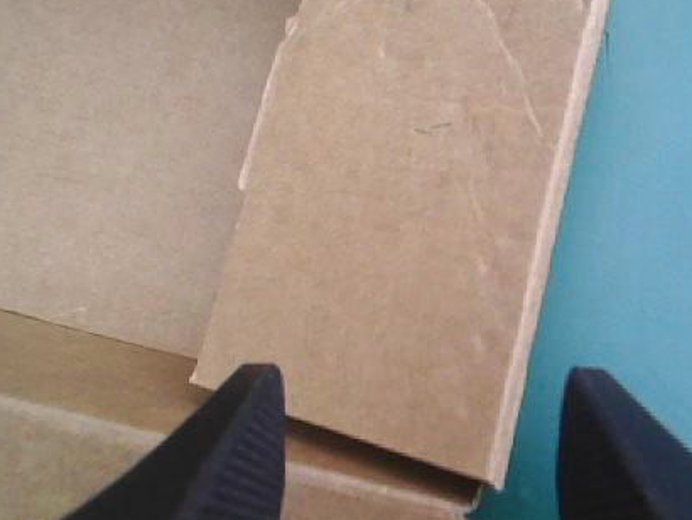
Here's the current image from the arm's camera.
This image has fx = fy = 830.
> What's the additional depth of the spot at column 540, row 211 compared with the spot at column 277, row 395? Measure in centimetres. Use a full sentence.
The spot at column 540, row 211 is more remote from the camera than the spot at column 277, row 395 by 7.1 cm.
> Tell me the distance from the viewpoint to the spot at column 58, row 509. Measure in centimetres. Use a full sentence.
The estimated depth of the spot at column 58, row 509 from the camera is 19.8 cm.
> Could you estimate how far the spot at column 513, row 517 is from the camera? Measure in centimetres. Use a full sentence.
From the lens, the spot at column 513, row 517 is about 29.3 cm away.
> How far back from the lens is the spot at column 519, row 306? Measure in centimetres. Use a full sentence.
From the lens, the spot at column 519, row 306 is about 18.6 cm away.
